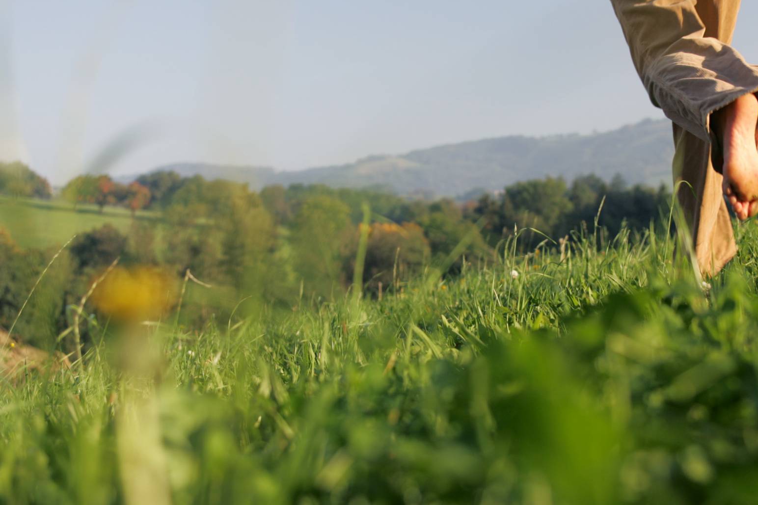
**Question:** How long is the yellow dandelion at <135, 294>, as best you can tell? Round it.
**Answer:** 0.04 metres.

